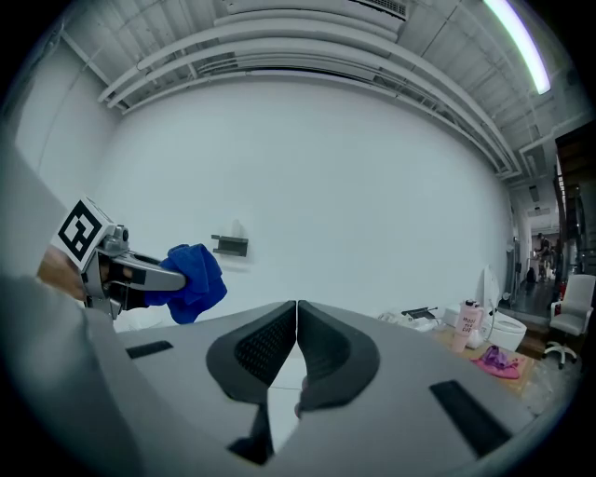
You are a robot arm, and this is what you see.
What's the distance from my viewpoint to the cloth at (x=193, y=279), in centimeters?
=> 17.8 cm from the camera.
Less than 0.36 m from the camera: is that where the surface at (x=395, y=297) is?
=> nope
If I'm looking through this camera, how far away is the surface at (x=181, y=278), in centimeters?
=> Close to 16.5 cm.
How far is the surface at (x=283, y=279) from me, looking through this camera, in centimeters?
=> I'd say 69.4 cm.
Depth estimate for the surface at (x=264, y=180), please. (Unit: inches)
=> 28.5 in from the camera.
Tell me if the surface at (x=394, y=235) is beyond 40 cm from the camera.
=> yep
